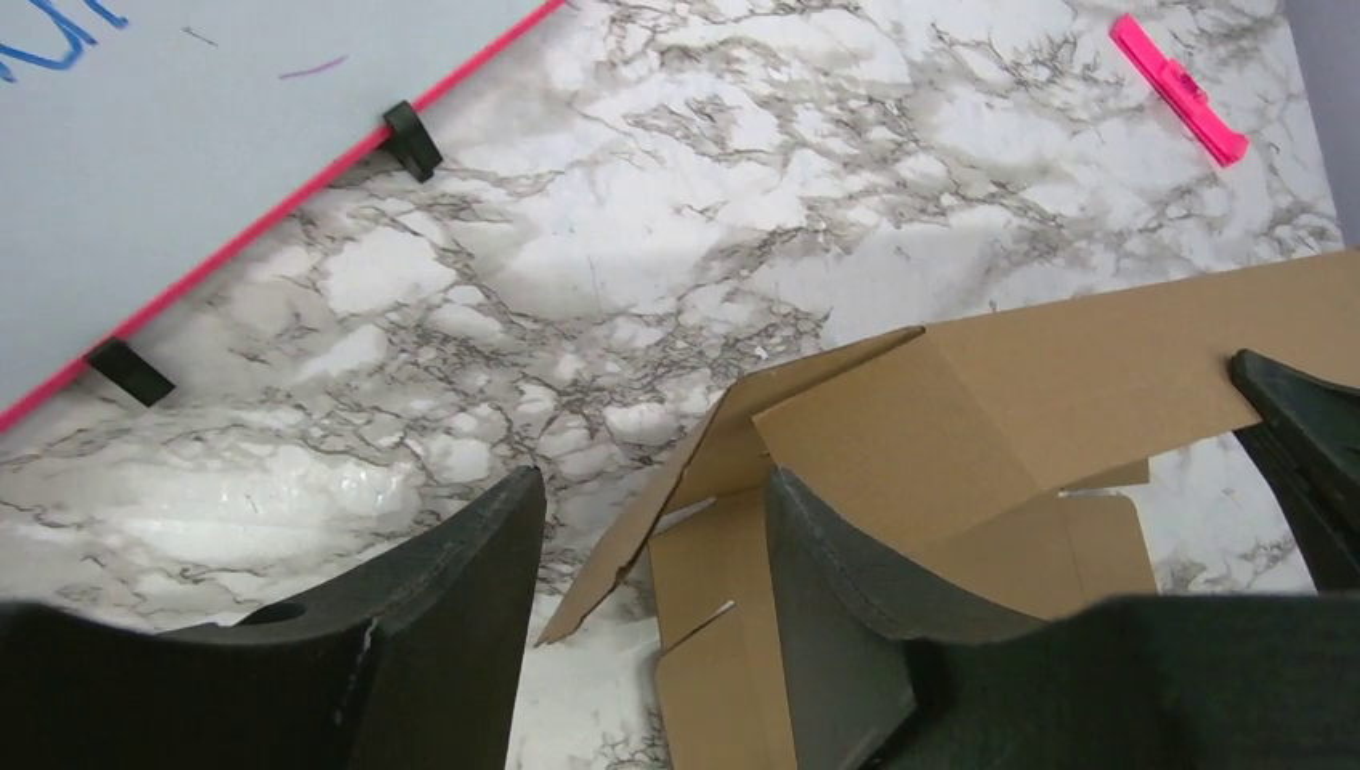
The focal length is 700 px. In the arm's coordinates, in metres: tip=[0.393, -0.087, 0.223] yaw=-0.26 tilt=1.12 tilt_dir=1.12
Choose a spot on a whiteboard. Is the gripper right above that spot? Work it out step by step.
Whiteboard: pixel (191, 108)
Going straight down, the gripper lands at: (515, 514)
Error right in the picture ≈ -0.134 m
Error up in the picture ≈ 0.143 m
Picture right, in the arm's axes = (cos(yaw), sin(yaw)) = (cos(-0.26), sin(-0.26)) = (0.966, -0.257)
Picture up, in the arm's axes = (-sin(yaw), cos(yaw)) = (0.257, 0.966)
Move = error right × picture right + error up × picture up = -0.134 × (0.966, -0.257) + 0.143 × (0.257, 0.966) = (-0.093, 0.173) m
New position = tip + move = (0.393, -0.087) + (-0.093, 0.173) = (0.300, 0.086) m
Length of the move = √((-0.093)² + 0.173²) = 0.196 m
Lined up (within 0.02 m)? 0.196 ≥ 0.02, so no
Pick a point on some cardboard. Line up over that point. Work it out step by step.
Cardboard: pixel (942, 425)
Going straight down, the gripper lands at: (515, 514)
Error right in the picture ≈ 0.087 m
Error up in the picture ≈ 0.018 m
Picture right, in the arm's axes = (cos(yaw), sin(yaw)) = (cos(-0.26), sin(-0.26)) = (0.966, -0.257)
Picture up, in the arm's axes = (-sin(yaw), cos(yaw)) = (0.257, 0.966)
Move = error right × picture right + error up × picture up = 0.087 × (0.966, -0.257) + 0.018 × (0.257, 0.966) = (0.089, -0.005) m
New position = tip + move = (0.393, -0.087) + (0.089, -0.005) = (0.482, -0.092) m
Length of the move = √(0.089² + (-0.005)²) = 0.089 m
Lined up before moving (within 0.02 m)? 0.089 ≥ 0.02, so no
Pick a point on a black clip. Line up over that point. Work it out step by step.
Black clip: pixel (412, 148)
Going straight down, the gripper lands at: (515, 514)
Error right in the picture ≈ -0.059 m
Error up in the picture ≈ 0.163 m
Picture right, in the arm's axes = (cos(yaw), sin(yaw)) = (cos(-0.26), sin(-0.26)) = (0.966, -0.257)
Picture up, in the arm's axes = (-sin(yaw), cos(yaw)) = (0.257, 0.966)
Move = error right × picture right + error up × picture up = -0.059 × (0.966, -0.257) + 0.163 × (0.257, 0.966) = (-0.015, 0.173) m
New position = tip + move = (0.393, -0.087) + (-0.015, 0.173) = (0.378, 0.086) m
Length of the move = √((-0.015)² + 0.173²) = 0.174 m
Lined up before moving (within 0.02 m)? 0.174 ≥ 0.02, so no
